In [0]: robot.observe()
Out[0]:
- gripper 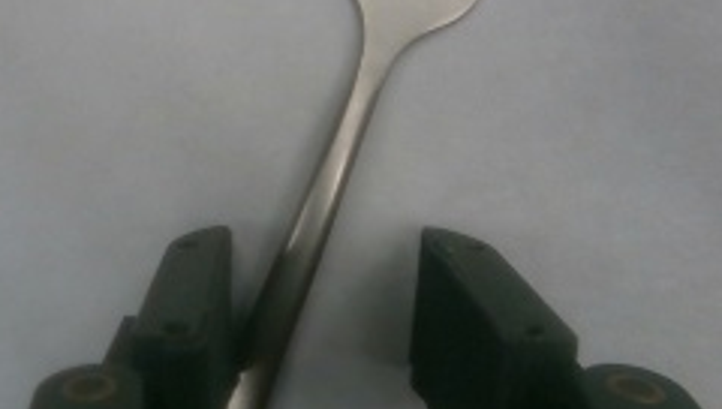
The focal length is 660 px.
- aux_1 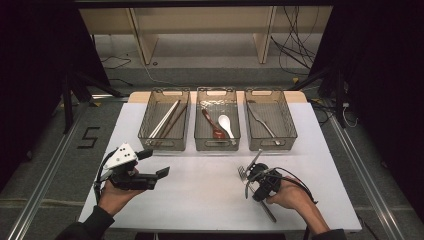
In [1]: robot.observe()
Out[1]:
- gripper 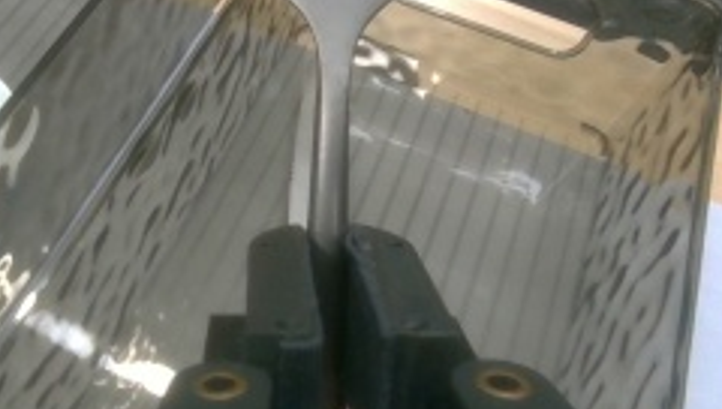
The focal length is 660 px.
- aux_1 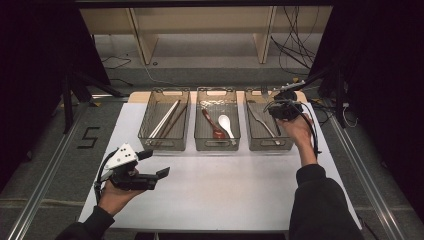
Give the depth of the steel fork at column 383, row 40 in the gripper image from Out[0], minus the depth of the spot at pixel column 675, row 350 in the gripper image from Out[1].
-7.4 cm
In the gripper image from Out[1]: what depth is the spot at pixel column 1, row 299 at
20.3 cm
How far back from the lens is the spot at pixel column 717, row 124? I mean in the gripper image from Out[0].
11.3 cm
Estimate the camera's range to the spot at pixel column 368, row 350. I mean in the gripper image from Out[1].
7.9 cm
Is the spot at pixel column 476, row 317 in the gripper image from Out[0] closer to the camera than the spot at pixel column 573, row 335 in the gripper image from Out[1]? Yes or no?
Yes
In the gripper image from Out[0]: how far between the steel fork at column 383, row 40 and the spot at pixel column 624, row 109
4.0 cm
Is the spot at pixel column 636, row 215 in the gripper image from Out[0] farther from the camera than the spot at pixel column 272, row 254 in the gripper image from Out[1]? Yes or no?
Yes
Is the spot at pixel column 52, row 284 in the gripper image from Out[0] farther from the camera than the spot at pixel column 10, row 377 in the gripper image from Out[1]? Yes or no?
No
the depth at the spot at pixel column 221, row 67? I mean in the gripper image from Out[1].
21.9 cm
